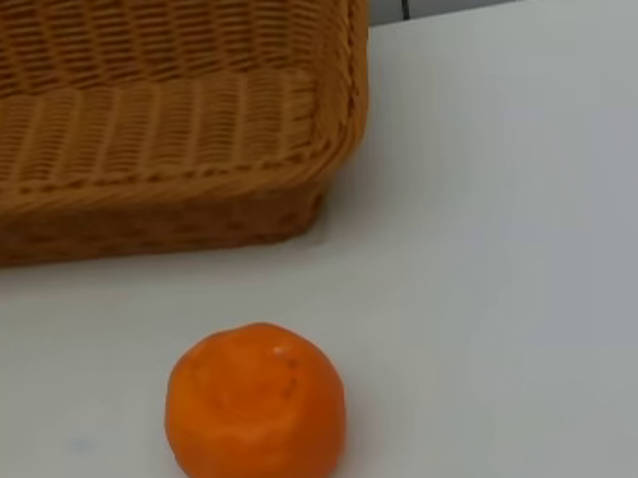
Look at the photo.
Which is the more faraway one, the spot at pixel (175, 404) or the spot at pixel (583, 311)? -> spot at pixel (583, 311)
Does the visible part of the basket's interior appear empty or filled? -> The visible part of the basket's interior appears empty.
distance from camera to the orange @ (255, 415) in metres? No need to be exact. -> 0.41
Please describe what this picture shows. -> The picture shows a brown woven basket and a round, bright orange object resting on a white surface.
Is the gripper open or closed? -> The gripper is not visible.
